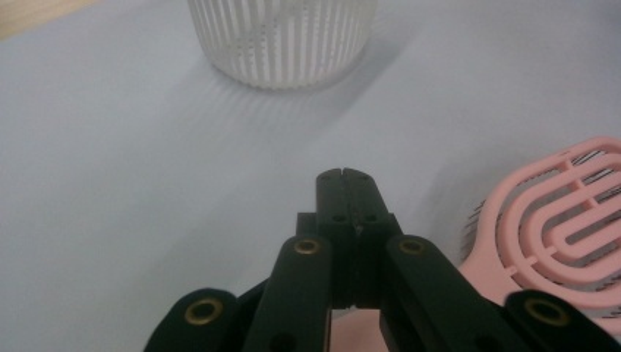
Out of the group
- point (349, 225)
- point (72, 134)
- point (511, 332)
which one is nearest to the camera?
point (511, 332)

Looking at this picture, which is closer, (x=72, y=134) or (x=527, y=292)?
(x=527, y=292)

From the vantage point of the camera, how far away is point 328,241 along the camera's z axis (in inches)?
2.86

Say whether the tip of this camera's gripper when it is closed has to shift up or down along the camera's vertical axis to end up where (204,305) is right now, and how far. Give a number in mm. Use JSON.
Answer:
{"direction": "down", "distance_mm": 17}

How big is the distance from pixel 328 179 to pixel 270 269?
0.068 metres

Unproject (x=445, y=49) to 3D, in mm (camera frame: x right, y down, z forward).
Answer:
(106, -98, 244)

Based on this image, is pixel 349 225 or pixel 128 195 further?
pixel 128 195

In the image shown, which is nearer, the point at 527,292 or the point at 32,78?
the point at 527,292

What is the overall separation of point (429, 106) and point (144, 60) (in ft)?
0.633

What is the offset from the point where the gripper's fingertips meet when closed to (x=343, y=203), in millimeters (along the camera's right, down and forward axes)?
(-1, 1, -25)

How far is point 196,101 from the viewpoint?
19.6 cm

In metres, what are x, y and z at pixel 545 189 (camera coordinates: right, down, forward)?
(0.108, 0.007, 0.143)

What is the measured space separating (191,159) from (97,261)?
2.59 inches

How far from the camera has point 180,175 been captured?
0.170 metres

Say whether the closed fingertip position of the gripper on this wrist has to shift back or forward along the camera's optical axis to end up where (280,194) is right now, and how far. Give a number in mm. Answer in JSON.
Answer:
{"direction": "forward", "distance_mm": 57}

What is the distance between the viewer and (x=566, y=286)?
0.430ft

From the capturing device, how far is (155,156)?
0.174 m

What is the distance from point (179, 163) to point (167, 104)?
0.146ft

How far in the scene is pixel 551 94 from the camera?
22.8cm

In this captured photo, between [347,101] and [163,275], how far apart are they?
0.145 m

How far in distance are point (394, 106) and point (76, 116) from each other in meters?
0.193

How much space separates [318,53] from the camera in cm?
18.1

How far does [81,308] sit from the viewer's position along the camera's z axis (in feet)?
0.438

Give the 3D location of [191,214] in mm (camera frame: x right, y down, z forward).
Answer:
(-59, 20, 159)

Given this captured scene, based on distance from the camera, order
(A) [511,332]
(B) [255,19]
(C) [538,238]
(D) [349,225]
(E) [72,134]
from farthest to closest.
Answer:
1. (E) [72,134]
2. (B) [255,19]
3. (C) [538,238]
4. (D) [349,225]
5. (A) [511,332]

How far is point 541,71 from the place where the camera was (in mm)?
240

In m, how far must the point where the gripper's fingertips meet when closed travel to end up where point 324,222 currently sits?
0.035
